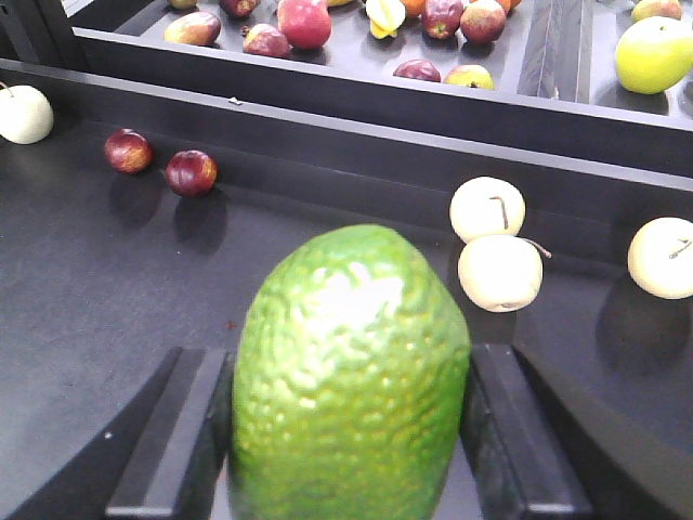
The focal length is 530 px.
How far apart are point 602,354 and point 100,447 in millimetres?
541

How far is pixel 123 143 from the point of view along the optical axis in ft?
2.323

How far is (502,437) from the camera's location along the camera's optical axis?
101mm

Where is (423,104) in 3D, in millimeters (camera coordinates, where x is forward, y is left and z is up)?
(757, -110, 194)

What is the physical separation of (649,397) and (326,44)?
76.3 centimetres

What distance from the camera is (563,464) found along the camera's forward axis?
9.5 cm

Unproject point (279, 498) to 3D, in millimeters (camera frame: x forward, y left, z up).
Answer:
(109, 13, -52)

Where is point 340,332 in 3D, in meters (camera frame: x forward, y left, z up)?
(0.100, 0.001, -0.017)

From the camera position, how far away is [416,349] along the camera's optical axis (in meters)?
0.104

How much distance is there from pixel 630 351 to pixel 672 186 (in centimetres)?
20.0

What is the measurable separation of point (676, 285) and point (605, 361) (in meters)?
0.105

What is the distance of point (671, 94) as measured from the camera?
84.0cm

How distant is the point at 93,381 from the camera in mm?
527

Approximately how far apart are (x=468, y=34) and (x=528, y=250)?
1.789 ft

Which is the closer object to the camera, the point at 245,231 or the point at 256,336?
the point at 256,336

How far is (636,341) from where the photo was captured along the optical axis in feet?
1.793

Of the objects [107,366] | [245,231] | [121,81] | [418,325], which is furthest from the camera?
[121,81]

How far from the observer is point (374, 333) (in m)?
0.100

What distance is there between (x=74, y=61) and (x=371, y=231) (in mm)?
935

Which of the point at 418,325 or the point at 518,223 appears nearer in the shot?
the point at 418,325

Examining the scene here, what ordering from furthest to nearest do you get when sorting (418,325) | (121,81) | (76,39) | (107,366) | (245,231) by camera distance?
(76,39)
(121,81)
(245,231)
(107,366)
(418,325)

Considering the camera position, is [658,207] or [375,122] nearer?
[658,207]

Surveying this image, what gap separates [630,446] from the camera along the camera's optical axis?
8.4cm
